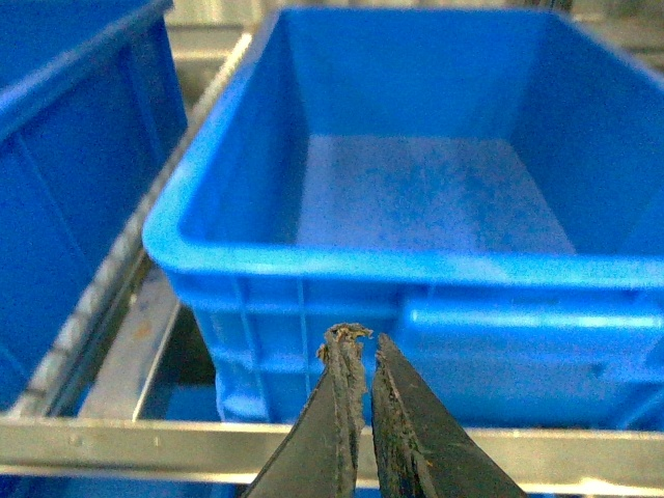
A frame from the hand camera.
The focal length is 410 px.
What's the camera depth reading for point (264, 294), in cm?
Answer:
The photo places point (264, 294) at a depth of 18.0 centimetres.
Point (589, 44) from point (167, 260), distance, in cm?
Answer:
A string stretched from point (589, 44) to point (167, 260) would measure 45.9 centimetres.
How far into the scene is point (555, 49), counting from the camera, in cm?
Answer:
The camera's distance to point (555, 49) comes out to 47.2 centimetres.
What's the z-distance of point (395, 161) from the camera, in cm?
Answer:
In camera coordinates, point (395, 161) has a depth of 55.5 centimetres.
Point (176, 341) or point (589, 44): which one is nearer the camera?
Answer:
For point (176, 341) versus point (589, 44), closer to the camera is point (176, 341).
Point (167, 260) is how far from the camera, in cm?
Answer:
Point (167, 260) is at a depth of 16.4 centimetres.
